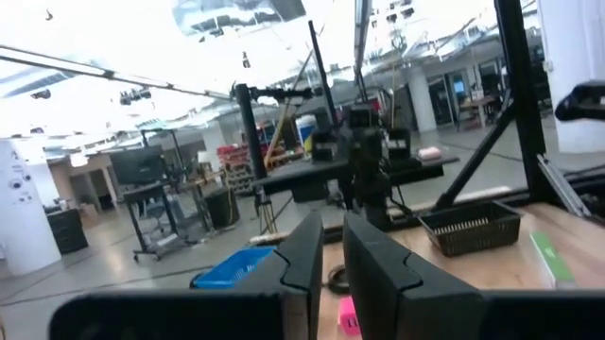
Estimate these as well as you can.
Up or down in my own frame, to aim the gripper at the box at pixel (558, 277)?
down
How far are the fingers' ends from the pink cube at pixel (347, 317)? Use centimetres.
37.9 centimetres
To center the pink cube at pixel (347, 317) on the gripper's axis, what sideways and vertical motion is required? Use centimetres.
4.9 centimetres to the right; 28.7 centimetres down
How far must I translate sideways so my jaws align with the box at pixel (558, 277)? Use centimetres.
23.7 centimetres to the right
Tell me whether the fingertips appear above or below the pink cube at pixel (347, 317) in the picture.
above
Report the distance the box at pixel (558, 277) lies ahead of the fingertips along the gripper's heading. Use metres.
0.148 metres
